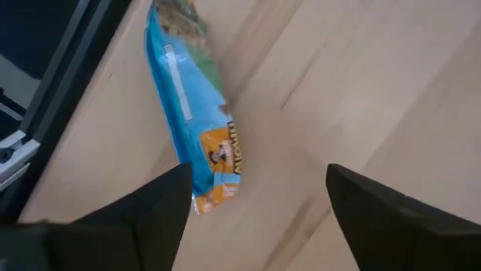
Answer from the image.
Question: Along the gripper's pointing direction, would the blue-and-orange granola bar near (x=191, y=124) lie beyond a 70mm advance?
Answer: No.

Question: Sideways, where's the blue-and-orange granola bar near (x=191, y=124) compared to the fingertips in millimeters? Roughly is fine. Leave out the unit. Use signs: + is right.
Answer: -38

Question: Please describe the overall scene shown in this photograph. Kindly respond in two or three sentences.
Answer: A narrow, shiny packet coloured mainly blue and orange lies on a light, wood-like surface. Two dark, blurred gripper fingers extend into view from the bottom corners. A black object, with a pale grey item beside it, is partly visible along the left edge.

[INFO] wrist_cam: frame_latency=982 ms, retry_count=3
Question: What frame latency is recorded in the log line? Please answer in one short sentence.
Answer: The recorded frame latency is 982 ms.

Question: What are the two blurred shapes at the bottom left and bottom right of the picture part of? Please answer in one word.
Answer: Gripper

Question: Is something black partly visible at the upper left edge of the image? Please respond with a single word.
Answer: Yes

